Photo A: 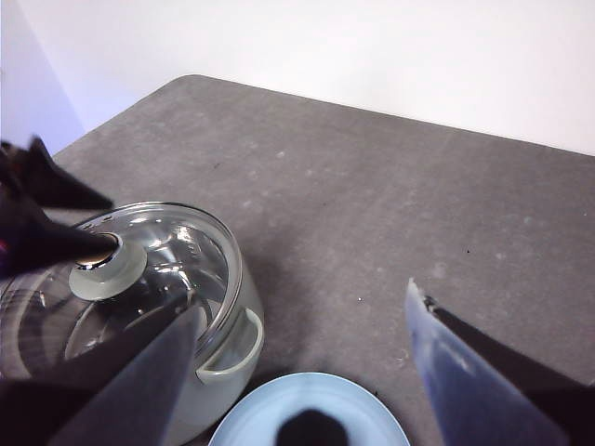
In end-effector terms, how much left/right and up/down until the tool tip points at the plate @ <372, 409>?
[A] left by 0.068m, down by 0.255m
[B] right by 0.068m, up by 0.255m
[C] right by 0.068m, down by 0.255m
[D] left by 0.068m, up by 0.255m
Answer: C
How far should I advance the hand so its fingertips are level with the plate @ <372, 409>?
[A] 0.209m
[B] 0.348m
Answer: A
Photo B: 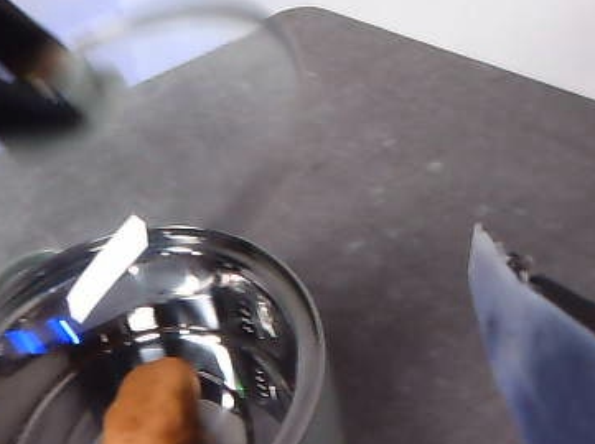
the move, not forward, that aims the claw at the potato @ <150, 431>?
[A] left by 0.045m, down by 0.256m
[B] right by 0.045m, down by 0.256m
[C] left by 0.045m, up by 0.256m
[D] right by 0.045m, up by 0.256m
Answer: A
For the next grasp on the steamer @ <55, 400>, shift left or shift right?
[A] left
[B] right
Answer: A
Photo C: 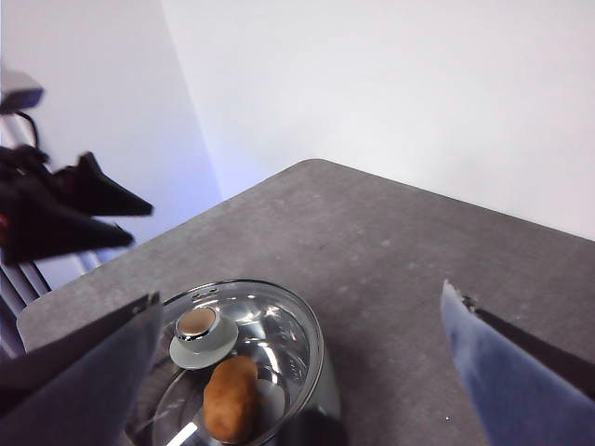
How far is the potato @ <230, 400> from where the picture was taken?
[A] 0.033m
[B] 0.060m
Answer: B
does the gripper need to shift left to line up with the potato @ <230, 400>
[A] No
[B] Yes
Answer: B
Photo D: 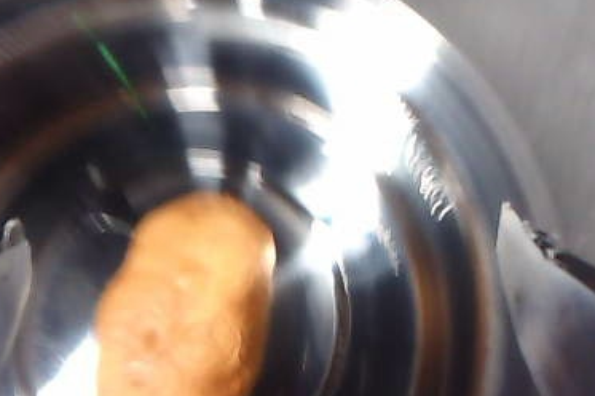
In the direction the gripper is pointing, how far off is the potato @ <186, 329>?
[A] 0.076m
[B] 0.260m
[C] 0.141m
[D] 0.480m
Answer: A
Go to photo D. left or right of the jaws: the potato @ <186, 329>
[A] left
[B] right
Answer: A
